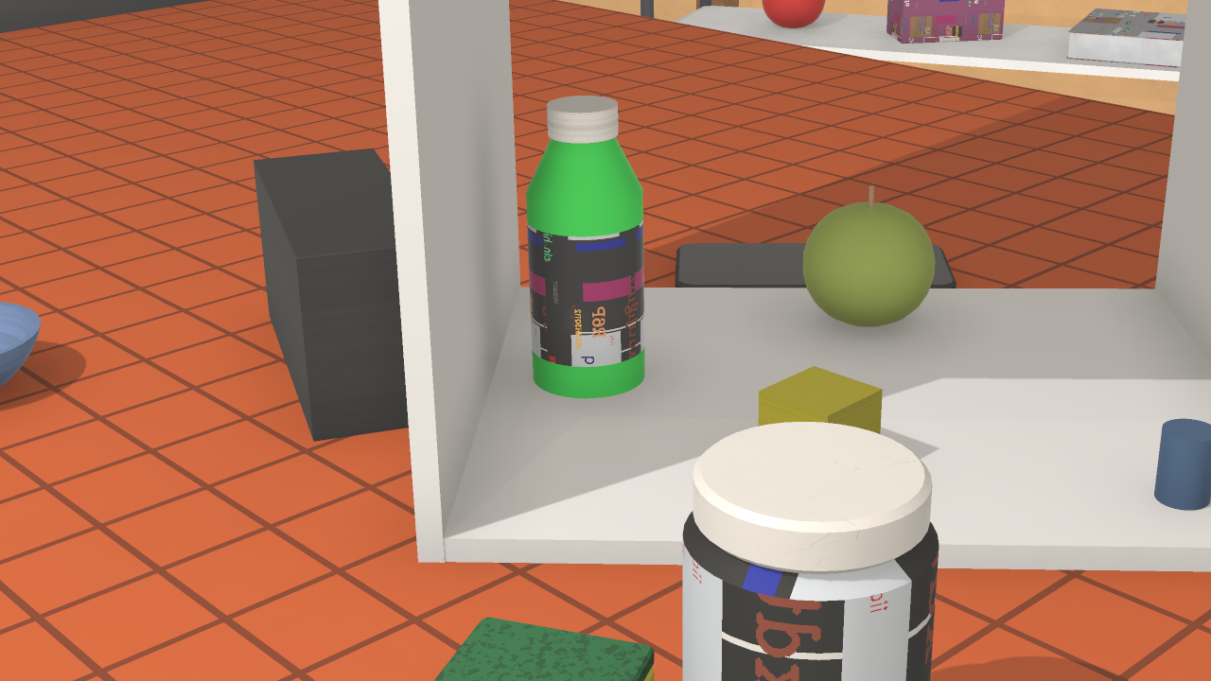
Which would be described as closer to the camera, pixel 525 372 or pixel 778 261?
pixel 525 372

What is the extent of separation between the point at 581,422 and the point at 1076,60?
4.147 feet

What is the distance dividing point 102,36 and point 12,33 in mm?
93

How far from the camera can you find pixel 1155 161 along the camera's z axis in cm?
107.2

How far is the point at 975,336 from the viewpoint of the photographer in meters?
0.771

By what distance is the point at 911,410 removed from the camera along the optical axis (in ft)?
2.283

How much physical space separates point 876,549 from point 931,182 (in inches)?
25.89

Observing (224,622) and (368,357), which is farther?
(368,357)

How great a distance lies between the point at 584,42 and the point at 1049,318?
749 millimetres

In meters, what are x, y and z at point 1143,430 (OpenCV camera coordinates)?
(0.221, 0.037, 0.673)

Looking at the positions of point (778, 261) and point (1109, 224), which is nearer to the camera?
point (778, 261)

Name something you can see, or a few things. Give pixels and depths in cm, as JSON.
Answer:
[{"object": "block", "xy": [335, 288], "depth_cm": 67.9}, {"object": "cap", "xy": [1184, 464], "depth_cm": 60.2}]

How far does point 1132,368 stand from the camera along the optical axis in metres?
0.733

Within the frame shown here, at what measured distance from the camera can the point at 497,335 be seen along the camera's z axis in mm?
752

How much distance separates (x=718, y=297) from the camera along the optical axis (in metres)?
0.826

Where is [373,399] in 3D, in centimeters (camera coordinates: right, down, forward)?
(-10.0, 2.5, 70.2)

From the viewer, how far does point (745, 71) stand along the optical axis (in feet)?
4.386

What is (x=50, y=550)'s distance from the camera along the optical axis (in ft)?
2.025
